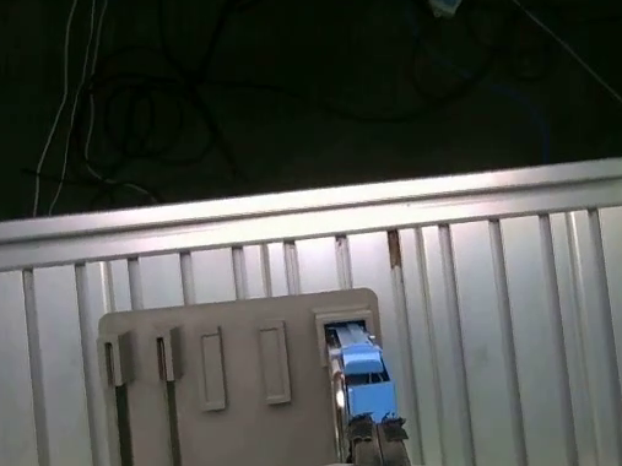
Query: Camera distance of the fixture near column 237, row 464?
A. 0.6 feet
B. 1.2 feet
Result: B
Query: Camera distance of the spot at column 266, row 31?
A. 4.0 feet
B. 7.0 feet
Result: A
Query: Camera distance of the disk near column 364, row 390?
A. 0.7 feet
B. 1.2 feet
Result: A
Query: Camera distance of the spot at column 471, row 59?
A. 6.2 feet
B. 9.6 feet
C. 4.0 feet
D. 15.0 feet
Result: C
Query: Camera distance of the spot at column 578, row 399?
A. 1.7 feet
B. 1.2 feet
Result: B
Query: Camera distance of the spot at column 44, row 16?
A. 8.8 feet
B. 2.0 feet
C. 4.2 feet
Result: C
